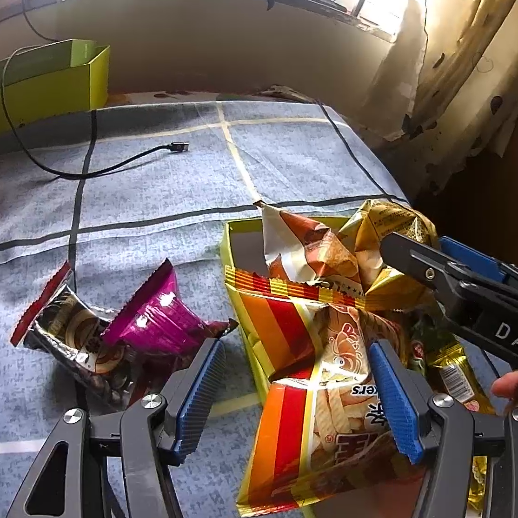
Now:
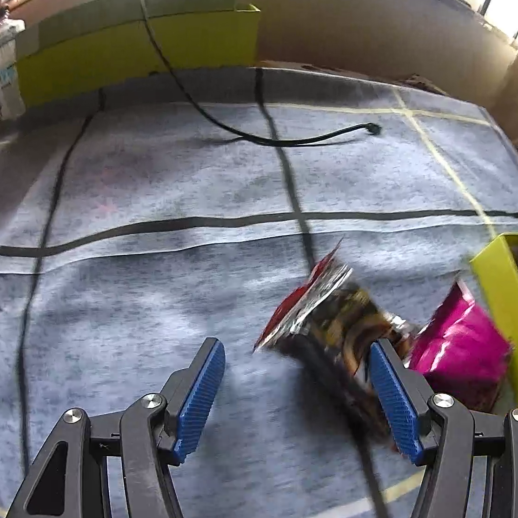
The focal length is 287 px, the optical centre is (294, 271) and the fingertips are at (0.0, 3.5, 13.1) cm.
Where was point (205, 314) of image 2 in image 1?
[12, 301]
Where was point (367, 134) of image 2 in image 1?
[166, 153]
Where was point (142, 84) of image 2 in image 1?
[14, 135]
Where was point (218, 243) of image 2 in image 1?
[23, 256]
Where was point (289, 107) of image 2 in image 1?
[115, 140]
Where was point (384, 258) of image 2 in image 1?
[125, 256]
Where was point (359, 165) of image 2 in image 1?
[139, 183]
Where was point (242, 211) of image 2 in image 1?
[43, 232]
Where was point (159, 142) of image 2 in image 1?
[10, 186]
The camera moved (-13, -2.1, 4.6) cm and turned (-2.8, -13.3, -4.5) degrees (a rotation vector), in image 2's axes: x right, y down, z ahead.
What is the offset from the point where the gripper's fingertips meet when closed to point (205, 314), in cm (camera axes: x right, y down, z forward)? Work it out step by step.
Same point in image 1: (12, 301)
Lens distortion: too large to triangulate
Depth by eye ≈ 12.9 cm
Right of the camera ≈ -4.2 cm
Down from the camera ≈ 2.0 cm
From the fingertips = (right, down, depth) - fingertips = (-4.2, 2.0, 12.9) - (0.0, 3.5, 13.1) = (-4.2, -1.5, -0.2) cm
Is that point where the fingertips would close? maybe
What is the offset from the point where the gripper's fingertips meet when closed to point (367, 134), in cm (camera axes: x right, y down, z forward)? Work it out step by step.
Same point in image 1: (166, 153)
Lens distortion: too large to triangulate
Depth by eye ≈ 24.0 cm
Right of the camera ≈ 6.8 cm
Down from the camera ≈ -12.8 cm
From the fingertips = (right, down, depth) - fingertips = (6.8, -12.8, 24.0) - (0.0, 3.5, 13.1) = (6.8, -16.3, 10.9) cm
Is that point where the fingertips would close? no
